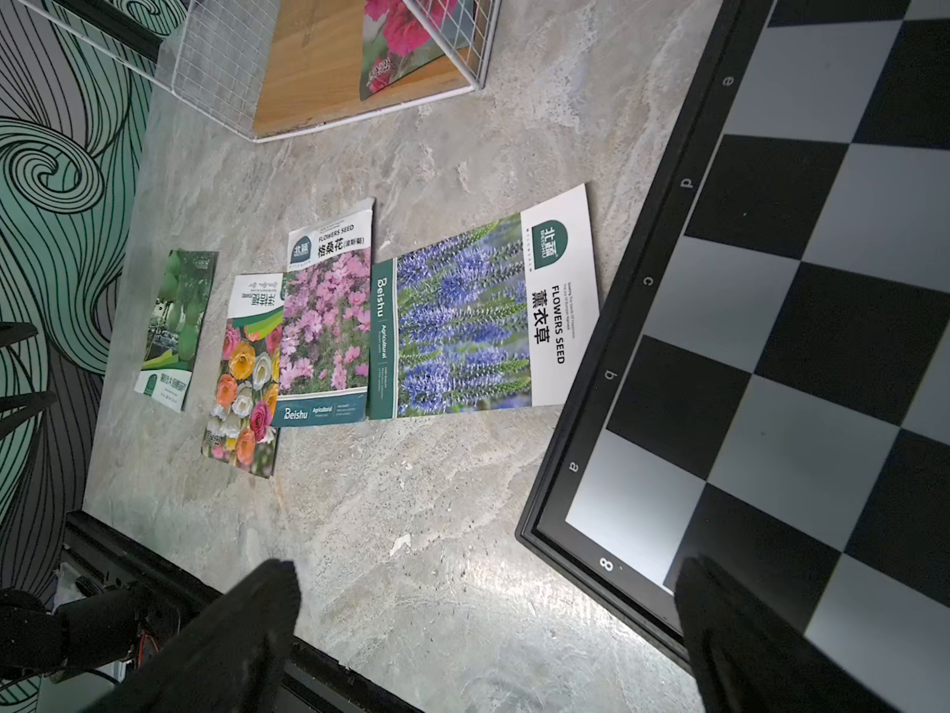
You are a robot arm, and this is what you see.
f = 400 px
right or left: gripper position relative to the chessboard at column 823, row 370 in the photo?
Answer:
Left.
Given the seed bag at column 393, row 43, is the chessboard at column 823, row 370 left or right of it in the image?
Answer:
Right.
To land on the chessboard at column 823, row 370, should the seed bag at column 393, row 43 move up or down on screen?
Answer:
Down.
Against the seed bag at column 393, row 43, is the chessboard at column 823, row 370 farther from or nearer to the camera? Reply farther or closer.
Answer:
Closer.
